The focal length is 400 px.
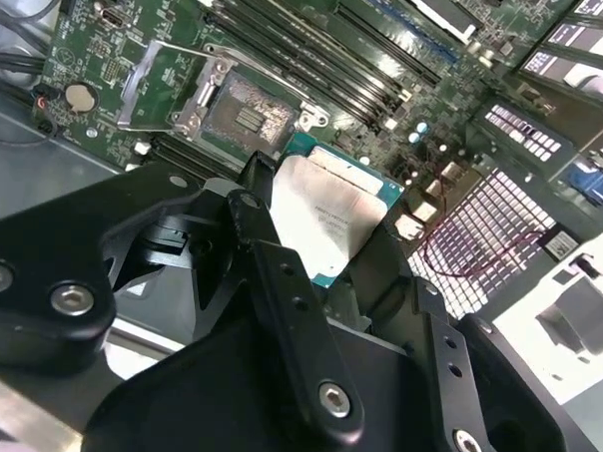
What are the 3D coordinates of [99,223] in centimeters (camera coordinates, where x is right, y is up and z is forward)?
(-4.1, 0.1, 7.9)

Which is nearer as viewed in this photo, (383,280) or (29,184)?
(383,280)

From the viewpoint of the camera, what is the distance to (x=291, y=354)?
67mm

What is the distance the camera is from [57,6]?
269 mm

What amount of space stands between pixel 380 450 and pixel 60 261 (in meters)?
0.064

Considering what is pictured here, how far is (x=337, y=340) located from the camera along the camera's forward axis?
0.286 feet

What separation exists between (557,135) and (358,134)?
134 millimetres

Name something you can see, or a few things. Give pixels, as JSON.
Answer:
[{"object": "metal bracket", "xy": [150, 80]}]

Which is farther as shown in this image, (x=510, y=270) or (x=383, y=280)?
(x=510, y=270)

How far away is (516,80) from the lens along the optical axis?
26.0 cm

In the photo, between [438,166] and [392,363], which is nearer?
[392,363]

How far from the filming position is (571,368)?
498mm

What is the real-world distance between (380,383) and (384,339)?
0.034 m

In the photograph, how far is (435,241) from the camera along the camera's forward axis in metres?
0.308

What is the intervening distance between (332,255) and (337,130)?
0.573ft

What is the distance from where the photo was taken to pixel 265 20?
0.263 m

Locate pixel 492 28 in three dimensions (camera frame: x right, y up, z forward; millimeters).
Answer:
(131, 135, 271)

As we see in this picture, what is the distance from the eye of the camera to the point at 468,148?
31.7 cm
